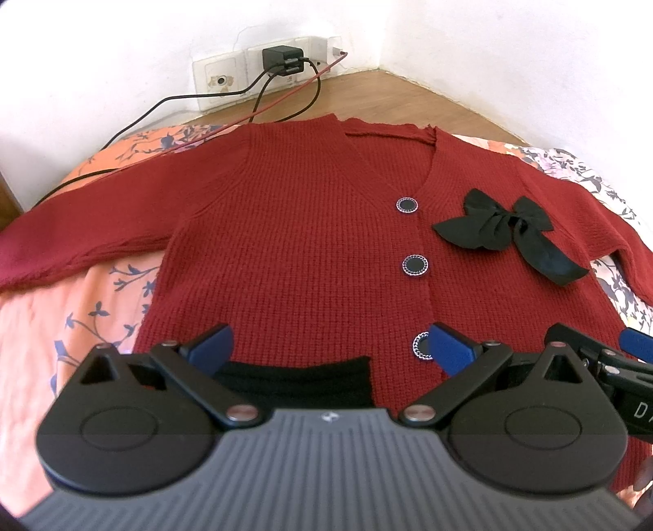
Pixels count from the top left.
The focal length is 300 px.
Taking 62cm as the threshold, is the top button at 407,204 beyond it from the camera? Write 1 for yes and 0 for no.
0
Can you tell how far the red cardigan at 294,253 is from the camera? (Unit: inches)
The camera is 9.7in from the red cardigan at 294,253.
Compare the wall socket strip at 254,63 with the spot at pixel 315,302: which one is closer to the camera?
The spot at pixel 315,302, I think.
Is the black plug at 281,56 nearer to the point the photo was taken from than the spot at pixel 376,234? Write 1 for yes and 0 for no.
0
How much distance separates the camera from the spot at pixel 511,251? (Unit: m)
The camera is 0.268m from the spot at pixel 511,251.
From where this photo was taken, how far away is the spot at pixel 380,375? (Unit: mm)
It's 190mm away.
